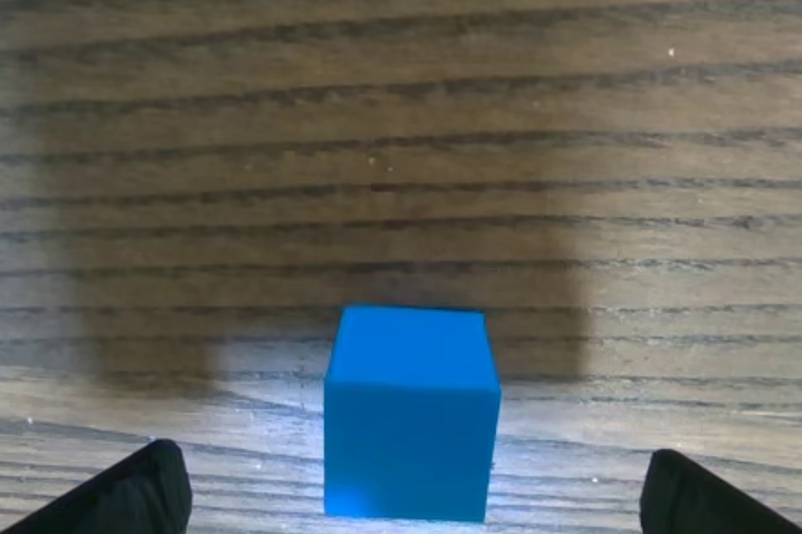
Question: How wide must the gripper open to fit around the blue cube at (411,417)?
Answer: 26 millimeters

